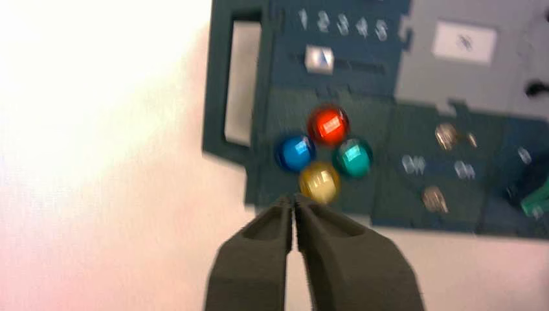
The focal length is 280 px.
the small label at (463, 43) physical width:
2.6 cm.
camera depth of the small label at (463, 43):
21.8 cm.
